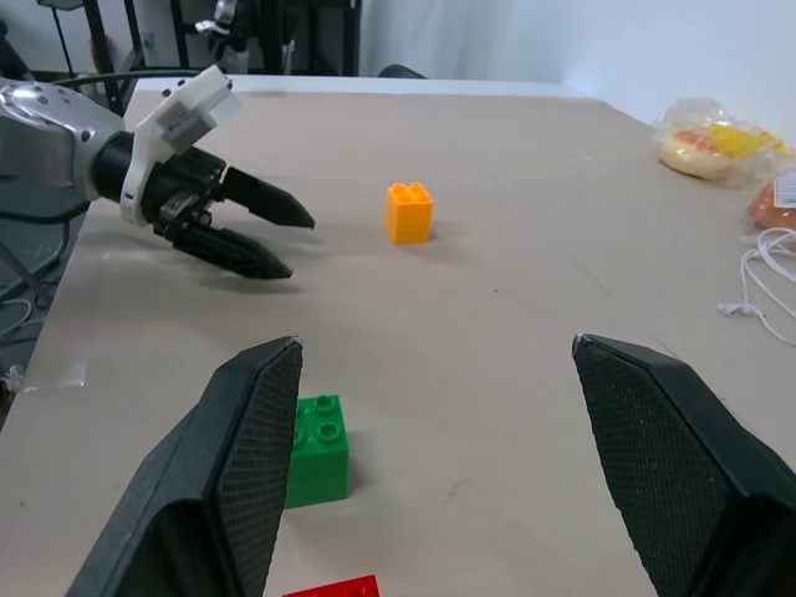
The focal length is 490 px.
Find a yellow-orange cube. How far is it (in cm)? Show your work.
Pixel: (411, 204)
Edge pixels: (409, 185), (409, 243)
Size in pixels = 243 - 185 = 58 px
True size ≈ 4.9 cm
Depth = focal length × true size / size in pixels = 490 × 4.9 / 58 = 41.4 cm
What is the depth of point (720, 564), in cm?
6.2
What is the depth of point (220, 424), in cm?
6.7
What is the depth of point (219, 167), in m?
0.335
